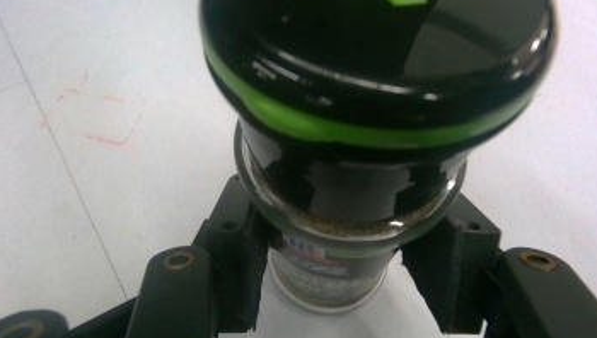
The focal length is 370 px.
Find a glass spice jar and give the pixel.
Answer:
(328,268)

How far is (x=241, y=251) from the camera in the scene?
0.225 ft

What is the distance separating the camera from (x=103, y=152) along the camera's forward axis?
0.160 metres

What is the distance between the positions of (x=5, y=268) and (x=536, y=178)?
0.208 meters

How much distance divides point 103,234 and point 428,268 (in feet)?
0.392

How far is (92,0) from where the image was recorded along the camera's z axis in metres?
0.212

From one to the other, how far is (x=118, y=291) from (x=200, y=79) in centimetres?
10.2

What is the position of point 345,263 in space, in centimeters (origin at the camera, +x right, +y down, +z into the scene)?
(0.8, 1.7, 6.4)

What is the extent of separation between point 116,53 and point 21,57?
49 mm

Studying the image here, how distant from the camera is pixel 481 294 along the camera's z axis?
7.0 centimetres

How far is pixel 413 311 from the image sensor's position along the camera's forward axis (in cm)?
12.6

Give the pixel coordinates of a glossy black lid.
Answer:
[376,57]

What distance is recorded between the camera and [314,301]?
0.097 meters

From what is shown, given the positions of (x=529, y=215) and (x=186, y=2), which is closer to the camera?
(x=529, y=215)

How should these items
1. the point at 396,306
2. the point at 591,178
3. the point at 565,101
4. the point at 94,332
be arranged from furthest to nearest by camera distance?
the point at 565,101
the point at 591,178
the point at 396,306
the point at 94,332

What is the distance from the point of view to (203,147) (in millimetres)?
161

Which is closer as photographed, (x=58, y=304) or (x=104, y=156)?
(x=58, y=304)

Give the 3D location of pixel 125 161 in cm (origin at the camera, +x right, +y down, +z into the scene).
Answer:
(-7.3, -0.3, 15.8)

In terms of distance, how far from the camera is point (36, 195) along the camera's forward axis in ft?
0.491
